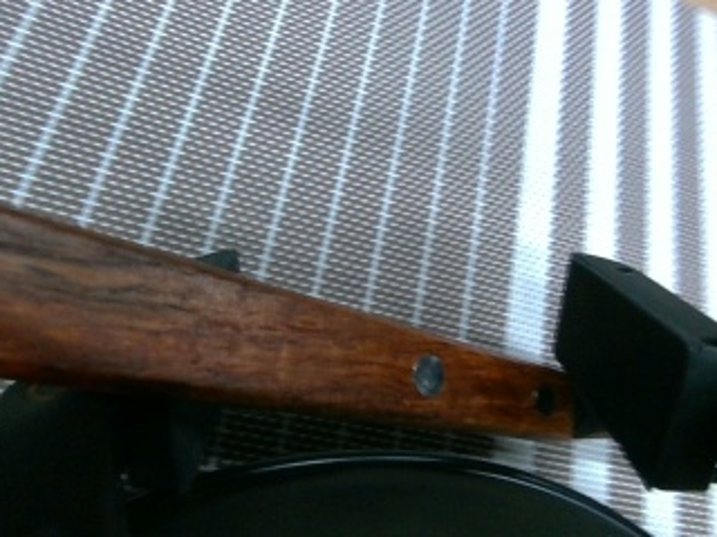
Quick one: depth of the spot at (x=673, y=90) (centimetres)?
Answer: 16.7 centimetres
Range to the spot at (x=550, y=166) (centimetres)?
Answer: 14.2 centimetres
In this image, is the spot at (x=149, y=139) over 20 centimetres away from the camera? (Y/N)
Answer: N
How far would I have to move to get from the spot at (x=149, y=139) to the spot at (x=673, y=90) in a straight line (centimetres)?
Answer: 16.9 centimetres
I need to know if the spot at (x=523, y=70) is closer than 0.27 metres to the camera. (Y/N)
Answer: Y
